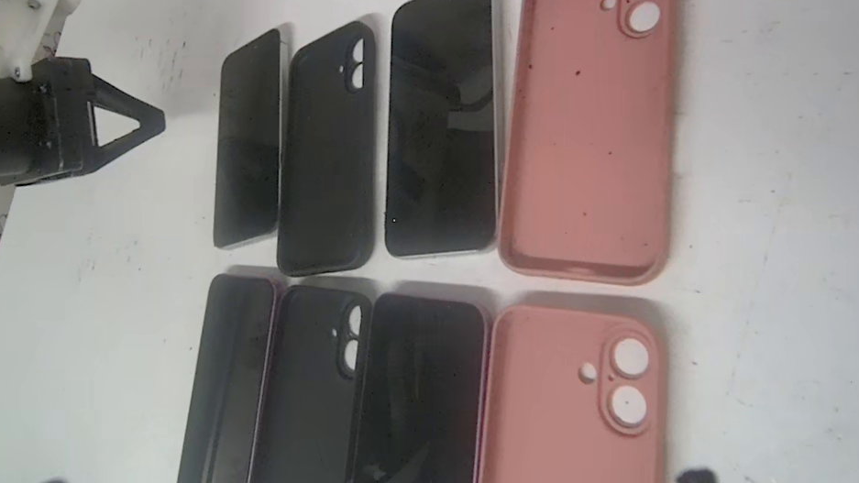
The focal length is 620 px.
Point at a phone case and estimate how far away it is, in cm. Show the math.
Pixel: (588, 161)
Edge pixels: (513, 105), (672, 112)
Size in the image = √((672 - 513)² + (112 - 105)²) = 159 px
True size ≈ 7.5 cm
Distance from the camera = focal length · true size / size in the image = 620 · 7.5 / 159 = 29.2 cm
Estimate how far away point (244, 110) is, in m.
0.46
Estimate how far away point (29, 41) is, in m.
0.39
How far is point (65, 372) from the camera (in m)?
0.54
